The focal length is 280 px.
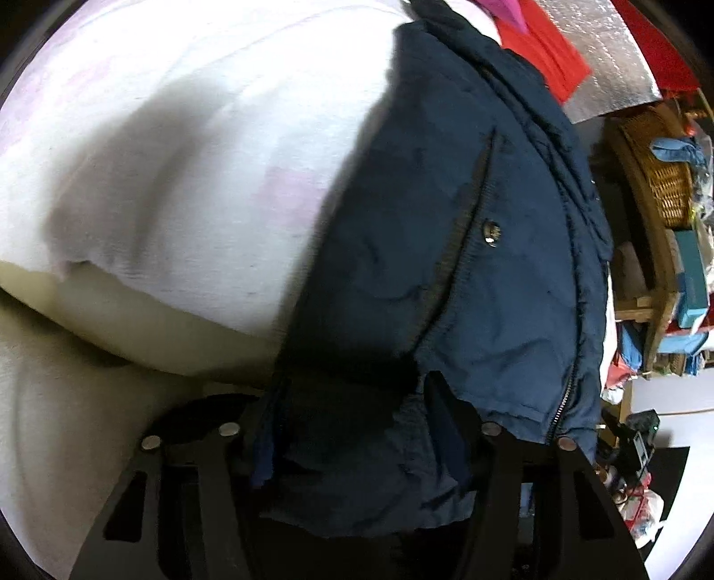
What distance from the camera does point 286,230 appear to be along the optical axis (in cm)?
10.8

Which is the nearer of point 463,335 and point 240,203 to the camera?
point 240,203

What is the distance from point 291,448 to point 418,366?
68 millimetres

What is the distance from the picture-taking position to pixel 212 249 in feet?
0.31

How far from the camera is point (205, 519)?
4.0 cm

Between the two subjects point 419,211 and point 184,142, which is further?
point 419,211

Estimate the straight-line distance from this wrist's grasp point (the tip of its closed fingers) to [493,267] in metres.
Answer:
0.09

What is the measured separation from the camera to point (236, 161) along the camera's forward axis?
9.8 cm

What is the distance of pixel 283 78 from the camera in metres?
0.11

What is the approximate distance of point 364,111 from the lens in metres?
0.12

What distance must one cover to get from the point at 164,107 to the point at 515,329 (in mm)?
222

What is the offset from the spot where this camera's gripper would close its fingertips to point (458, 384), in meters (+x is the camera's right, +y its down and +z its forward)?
(0.055, 0.007, 0.004)

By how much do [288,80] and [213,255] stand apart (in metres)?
0.11

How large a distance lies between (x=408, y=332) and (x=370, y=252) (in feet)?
0.13

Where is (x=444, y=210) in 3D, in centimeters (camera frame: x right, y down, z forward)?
(4.4, -4.8, 12.7)

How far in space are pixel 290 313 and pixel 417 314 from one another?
2.23 inches

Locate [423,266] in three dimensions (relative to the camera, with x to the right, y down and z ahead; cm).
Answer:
(3.1, -1.9, 12.4)

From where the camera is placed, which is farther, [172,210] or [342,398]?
[342,398]

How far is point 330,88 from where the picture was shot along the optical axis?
0.12m

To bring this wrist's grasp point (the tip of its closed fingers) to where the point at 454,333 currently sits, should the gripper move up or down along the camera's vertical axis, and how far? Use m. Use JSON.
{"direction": "up", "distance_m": 0.021}

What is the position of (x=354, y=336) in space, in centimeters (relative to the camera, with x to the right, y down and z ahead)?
(-0.1, 1.3, 11.8)

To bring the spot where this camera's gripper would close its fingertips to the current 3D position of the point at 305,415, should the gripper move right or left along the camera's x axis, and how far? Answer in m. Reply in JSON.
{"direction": "left", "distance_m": 0.021}

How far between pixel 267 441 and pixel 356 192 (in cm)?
10.8

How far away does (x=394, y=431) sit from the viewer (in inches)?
4.41

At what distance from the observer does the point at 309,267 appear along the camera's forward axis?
0.375 ft
